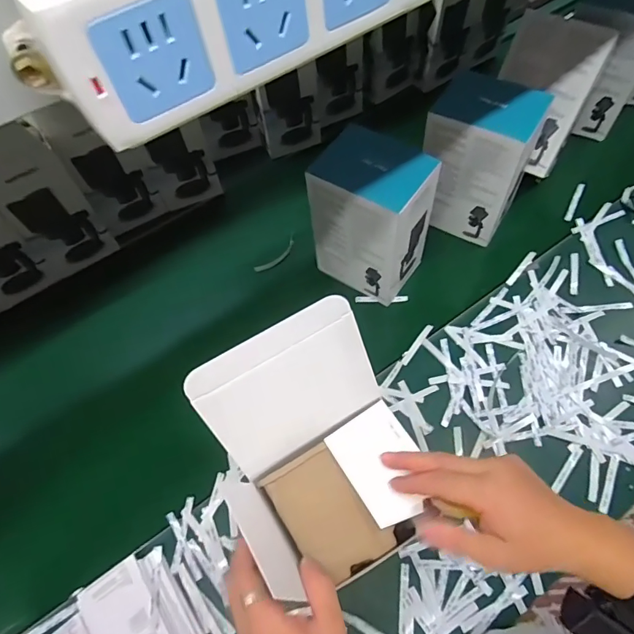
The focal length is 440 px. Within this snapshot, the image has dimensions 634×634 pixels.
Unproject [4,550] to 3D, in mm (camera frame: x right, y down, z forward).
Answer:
(-468, 350, 675)

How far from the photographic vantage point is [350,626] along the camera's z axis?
0.531m

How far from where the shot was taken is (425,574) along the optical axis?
55.0 cm

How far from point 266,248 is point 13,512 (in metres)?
0.591

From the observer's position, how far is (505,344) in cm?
68.7

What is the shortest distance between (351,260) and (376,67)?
19.15 inches

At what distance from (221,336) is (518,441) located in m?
0.520

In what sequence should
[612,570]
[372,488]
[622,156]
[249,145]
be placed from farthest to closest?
[622,156] > [249,145] > [372,488] > [612,570]

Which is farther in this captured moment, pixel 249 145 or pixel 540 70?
pixel 249 145

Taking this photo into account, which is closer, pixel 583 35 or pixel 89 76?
pixel 89 76

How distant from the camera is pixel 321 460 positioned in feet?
1.354

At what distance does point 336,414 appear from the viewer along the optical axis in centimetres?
41.3

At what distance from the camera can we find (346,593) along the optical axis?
544 millimetres

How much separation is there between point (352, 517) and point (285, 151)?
0.751 metres

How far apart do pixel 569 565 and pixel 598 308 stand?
508 millimetres

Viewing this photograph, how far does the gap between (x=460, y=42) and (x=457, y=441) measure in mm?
829

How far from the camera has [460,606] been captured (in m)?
0.532

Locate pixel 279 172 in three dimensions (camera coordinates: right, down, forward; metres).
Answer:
(-0.079, -0.307, 0.943)

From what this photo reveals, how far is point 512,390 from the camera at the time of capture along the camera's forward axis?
0.654 metres

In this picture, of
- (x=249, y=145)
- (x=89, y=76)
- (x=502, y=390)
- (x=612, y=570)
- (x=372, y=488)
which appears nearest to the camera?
(x=89, y=76)

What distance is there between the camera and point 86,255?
81.2cm

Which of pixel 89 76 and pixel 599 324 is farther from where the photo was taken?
pixel 599 324

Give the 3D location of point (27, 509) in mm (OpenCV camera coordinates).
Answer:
(-450, 300, 699)
